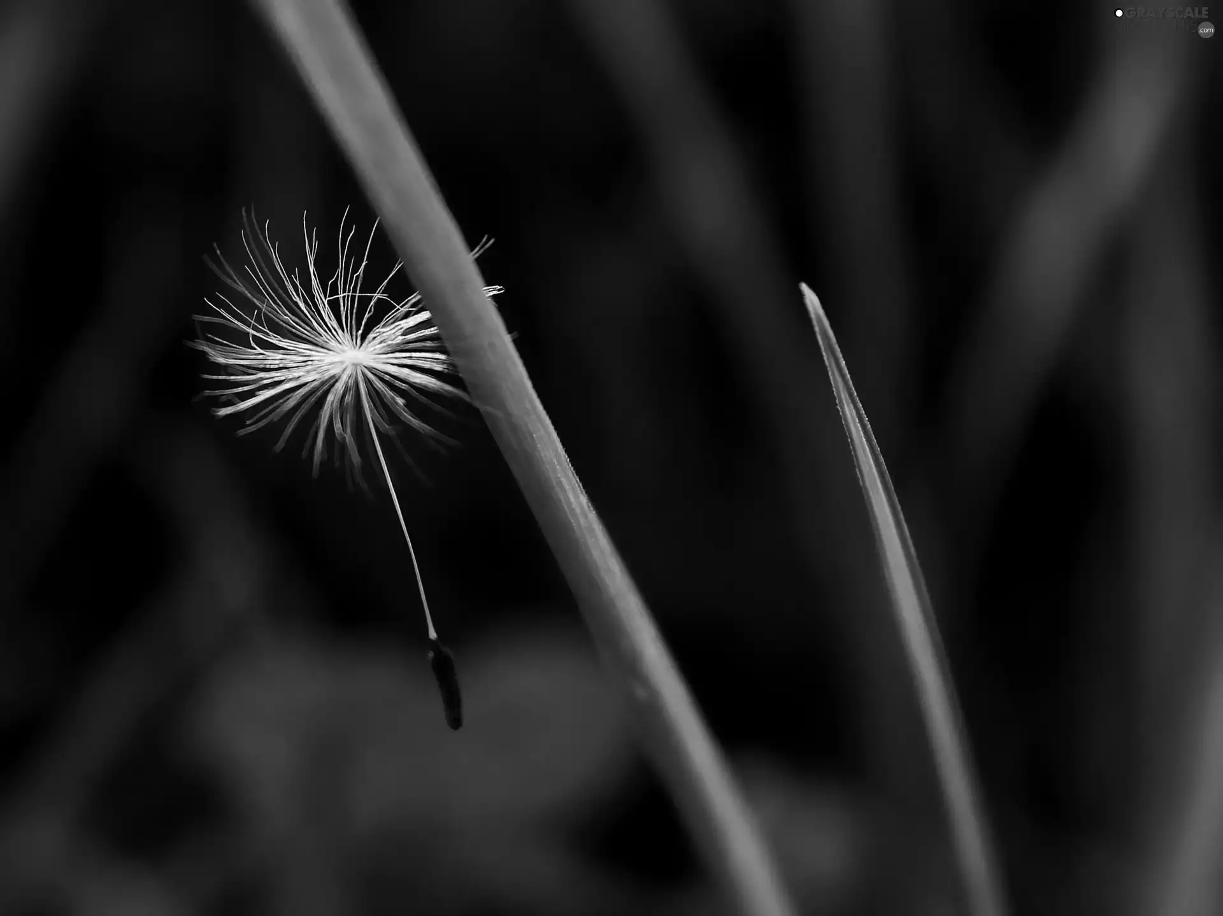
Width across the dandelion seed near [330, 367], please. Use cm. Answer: Roughly 1.3 centimetres.
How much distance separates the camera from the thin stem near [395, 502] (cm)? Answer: Roughly 5.7 centimetres.
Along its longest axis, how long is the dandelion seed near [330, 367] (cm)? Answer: Roughly 2.3 centimetres.
